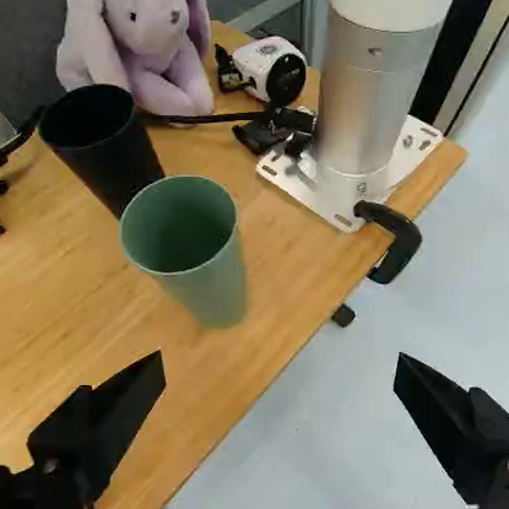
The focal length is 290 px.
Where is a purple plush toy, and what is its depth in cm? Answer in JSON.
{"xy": [142, 42], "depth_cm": 38.0}
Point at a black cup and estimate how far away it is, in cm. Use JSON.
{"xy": [103, 146], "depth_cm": 25.6}
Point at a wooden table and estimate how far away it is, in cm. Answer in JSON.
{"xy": [38, 270], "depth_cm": 39.6}
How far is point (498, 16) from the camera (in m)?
0.68
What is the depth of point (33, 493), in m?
0.10
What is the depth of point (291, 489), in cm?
87.7
